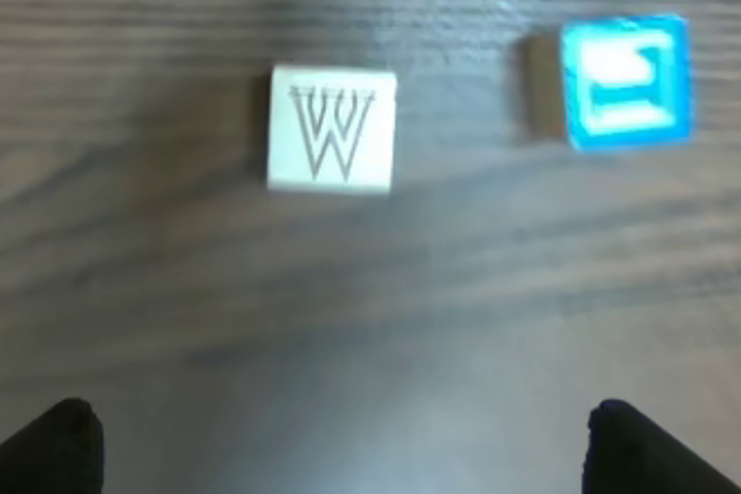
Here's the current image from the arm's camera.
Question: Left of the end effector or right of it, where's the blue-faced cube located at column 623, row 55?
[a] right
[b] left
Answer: a

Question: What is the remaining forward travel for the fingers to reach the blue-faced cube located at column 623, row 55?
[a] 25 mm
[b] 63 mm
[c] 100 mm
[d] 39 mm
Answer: c

